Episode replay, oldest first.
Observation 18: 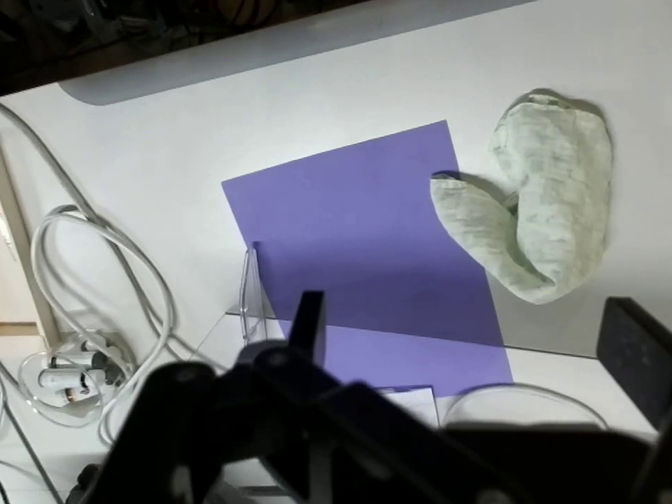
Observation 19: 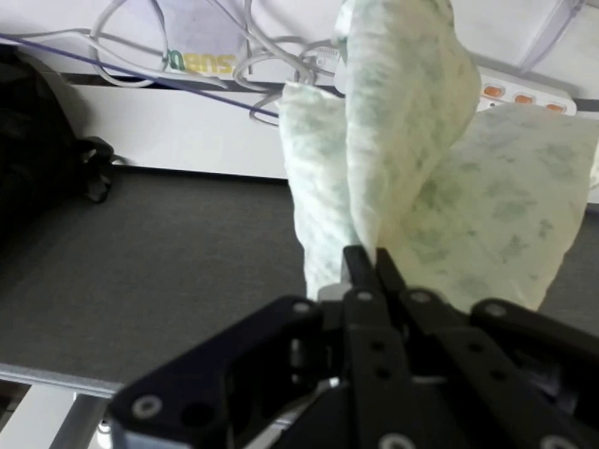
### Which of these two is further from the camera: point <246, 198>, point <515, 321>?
point <246, 198>

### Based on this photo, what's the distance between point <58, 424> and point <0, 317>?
Close to 32.0 cm.

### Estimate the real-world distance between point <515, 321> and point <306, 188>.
That's roughly 9.0 cm.

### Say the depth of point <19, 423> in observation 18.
I'd estimate 83.1 cm.

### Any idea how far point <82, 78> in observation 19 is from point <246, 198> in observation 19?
The distance is about 33.2 cm.

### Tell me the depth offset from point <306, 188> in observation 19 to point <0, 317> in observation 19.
It's 45.2 cm farther away.

